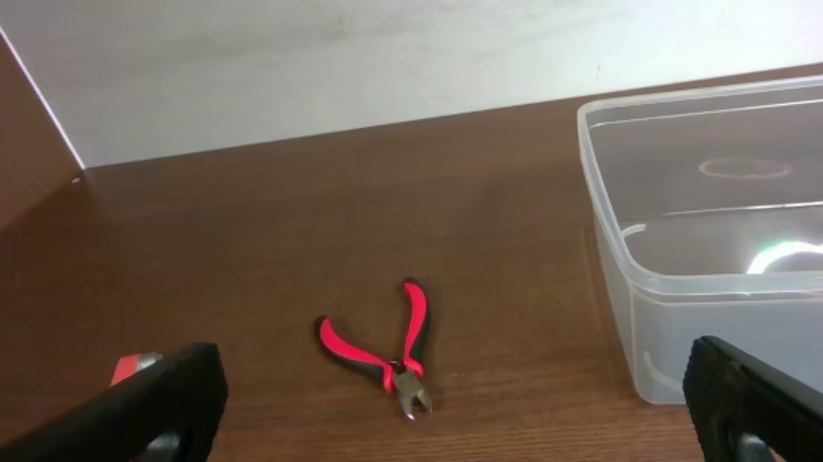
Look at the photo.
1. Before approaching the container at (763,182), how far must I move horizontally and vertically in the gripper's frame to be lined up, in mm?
It's 227 mm right and 81 mm down.
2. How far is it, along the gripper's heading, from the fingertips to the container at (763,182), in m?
The container at (763,182): 0.259 m.
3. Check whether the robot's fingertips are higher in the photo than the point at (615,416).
Yes.
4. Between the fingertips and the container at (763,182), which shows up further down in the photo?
The fingertips are further down in the photo.
